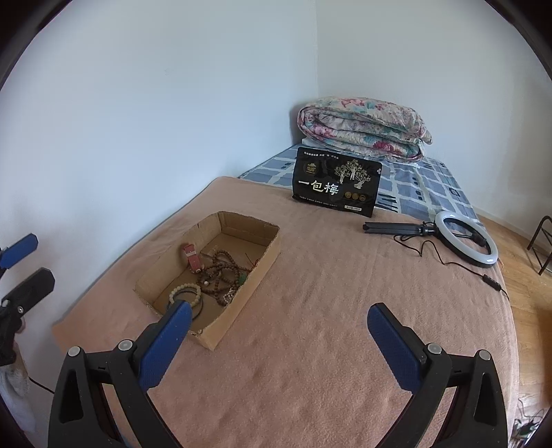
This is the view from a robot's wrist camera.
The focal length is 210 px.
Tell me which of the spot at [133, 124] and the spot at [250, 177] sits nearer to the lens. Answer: Should be the spot at [133, 124].
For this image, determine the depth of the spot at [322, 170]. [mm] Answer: It's 542 millimetres away.
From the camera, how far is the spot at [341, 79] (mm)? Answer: The camera is 1155 millimetres from the spot at [341, 79].
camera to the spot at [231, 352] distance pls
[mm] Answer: About 279 millimetres from the camera.
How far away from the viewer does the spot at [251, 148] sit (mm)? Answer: The depth is 850 millimetres.
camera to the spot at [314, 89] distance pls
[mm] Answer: Depth: 1226 millimetres.
